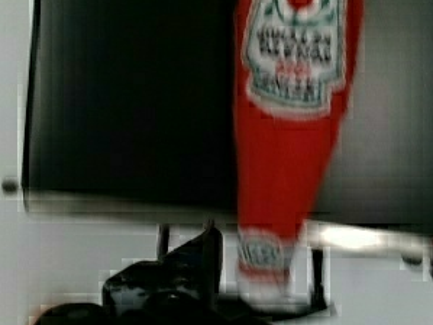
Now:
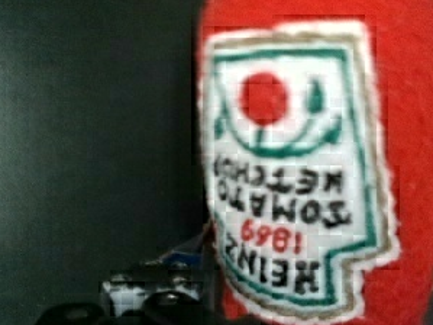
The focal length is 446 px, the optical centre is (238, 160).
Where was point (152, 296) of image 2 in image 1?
on the gripper
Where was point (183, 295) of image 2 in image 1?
on the gripper
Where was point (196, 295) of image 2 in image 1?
on the gripper
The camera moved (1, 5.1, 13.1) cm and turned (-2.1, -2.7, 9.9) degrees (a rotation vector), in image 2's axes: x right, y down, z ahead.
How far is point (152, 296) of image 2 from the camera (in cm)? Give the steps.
Same point in image 1: it moves with the camera, so can't triangulate
Estimated depth ≈ 10.4 cm
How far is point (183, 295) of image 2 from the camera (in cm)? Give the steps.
Same point in image 1: it moves with the camera, so can't triangulate
Estimated depth ≈ 10.5 cm
